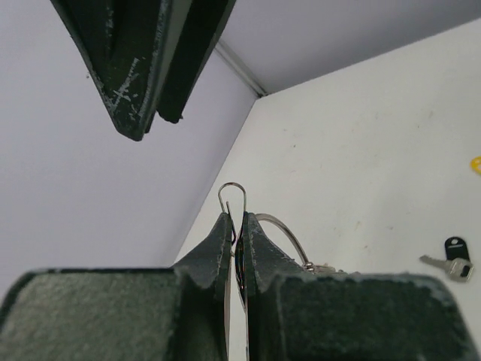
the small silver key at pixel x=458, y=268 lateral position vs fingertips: 23.8 cm to the right
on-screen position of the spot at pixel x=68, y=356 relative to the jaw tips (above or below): below
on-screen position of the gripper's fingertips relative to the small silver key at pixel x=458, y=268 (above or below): above
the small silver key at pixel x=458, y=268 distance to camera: 32.0 cm
